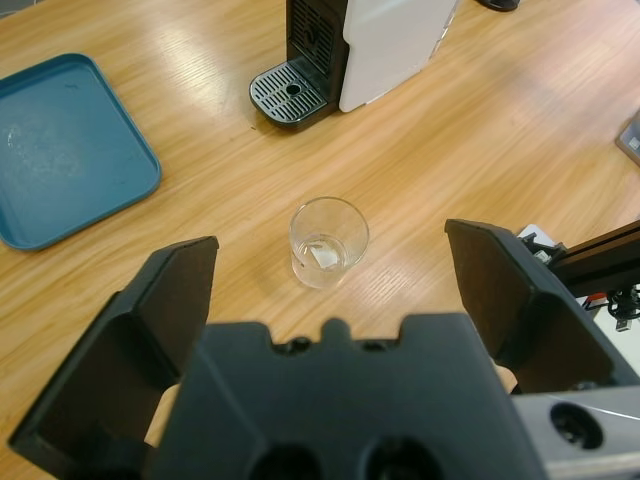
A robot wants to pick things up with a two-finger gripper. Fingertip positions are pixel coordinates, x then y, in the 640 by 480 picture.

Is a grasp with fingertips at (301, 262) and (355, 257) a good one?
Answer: No

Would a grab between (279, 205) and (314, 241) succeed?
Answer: Yes

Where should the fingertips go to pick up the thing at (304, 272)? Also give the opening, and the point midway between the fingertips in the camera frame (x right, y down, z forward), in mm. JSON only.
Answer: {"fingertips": [[283, 225], [367, 258]], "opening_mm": 90, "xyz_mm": [-1, -17, 294]}

